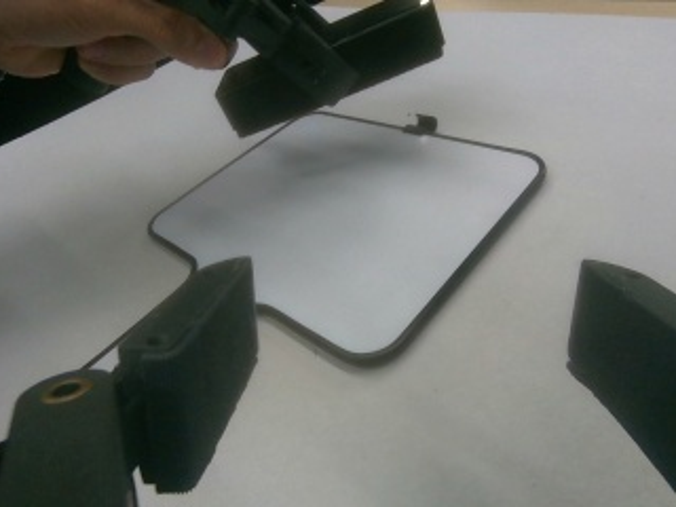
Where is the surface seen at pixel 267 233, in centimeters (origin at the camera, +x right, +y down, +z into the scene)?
(-4.0, -1.1, 26.7)

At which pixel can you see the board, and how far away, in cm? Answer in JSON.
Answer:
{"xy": [347, 235], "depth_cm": 24.7}

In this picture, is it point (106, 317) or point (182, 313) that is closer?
point (182, 313)

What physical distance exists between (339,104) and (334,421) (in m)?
0.27

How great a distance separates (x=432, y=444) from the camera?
0.527 ft

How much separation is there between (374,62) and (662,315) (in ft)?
0.68

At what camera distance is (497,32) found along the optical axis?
40.1 cm

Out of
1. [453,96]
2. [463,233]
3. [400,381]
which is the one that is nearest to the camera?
[400,381]

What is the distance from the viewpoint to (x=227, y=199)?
0.30 m

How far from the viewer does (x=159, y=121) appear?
43.5 centimetres

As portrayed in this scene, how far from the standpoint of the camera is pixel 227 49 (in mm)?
225

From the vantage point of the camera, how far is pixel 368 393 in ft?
0.60

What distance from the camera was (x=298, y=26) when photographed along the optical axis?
8.63 inches

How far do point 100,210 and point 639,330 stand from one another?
1.150 feet

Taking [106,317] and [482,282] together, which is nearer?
[482,282]

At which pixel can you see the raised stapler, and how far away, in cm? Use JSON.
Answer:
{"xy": [334, 51], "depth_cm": 24.0}

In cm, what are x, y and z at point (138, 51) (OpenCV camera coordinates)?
(-10.0, -10.2, 23.8)

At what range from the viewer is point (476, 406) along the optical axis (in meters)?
0.17

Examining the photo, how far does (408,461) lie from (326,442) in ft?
0.10
